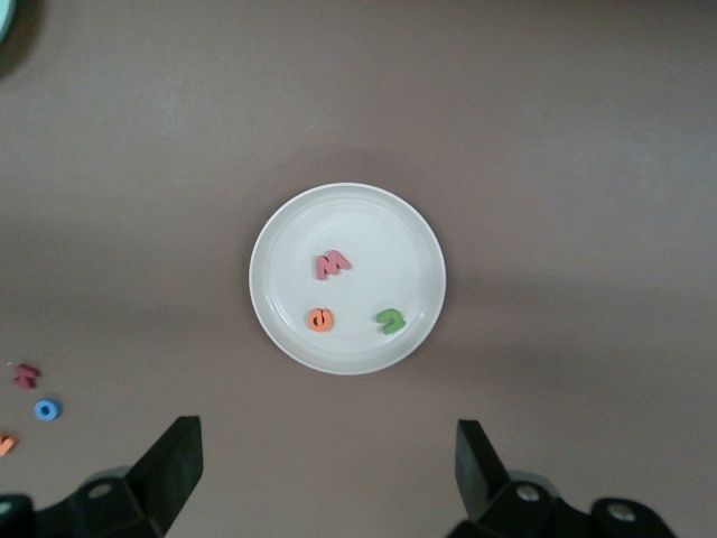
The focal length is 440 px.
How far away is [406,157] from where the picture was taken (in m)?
0.439

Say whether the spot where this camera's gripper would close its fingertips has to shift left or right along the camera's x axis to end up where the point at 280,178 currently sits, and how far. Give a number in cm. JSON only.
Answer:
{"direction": "left", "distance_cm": 7.2}

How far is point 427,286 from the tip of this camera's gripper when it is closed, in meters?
0.298

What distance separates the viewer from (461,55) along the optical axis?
42.0 cm

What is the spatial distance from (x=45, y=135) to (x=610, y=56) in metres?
0.572

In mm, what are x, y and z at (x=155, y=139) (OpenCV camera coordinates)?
(-211, -134, 441)

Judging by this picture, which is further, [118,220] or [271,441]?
[271,441]

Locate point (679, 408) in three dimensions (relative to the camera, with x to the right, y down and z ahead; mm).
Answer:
(357, 155, 482)

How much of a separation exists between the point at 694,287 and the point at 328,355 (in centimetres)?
39.6

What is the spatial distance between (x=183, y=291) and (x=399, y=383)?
258 millimetres

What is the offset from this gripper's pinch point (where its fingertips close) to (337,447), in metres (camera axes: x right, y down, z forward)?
(-0.017, 0.145, 0.337)

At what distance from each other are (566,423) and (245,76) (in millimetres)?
507

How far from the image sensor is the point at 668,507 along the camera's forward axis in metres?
0.504

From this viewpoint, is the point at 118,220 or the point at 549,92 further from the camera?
the point at 118,220

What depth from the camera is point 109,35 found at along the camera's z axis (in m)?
0.424

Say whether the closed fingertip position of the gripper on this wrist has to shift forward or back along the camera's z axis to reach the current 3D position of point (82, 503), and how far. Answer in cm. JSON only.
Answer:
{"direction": "back", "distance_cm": 6.4}

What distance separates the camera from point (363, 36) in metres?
0.419

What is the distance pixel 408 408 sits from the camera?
1.605 feet

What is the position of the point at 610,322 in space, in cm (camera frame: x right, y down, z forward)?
(26.9, 5.6, 46.5)

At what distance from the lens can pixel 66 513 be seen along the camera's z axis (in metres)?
0.100

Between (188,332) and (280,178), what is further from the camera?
(188,332)

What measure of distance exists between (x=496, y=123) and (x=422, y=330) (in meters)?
0.221

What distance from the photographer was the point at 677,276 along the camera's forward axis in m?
0.455

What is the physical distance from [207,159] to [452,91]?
0.256 meters

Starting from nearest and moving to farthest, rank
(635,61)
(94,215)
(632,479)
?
(635,61), (94,215), (632,479)

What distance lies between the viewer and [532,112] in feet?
1.404

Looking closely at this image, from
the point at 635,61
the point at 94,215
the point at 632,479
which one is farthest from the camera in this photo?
the point at 632,479
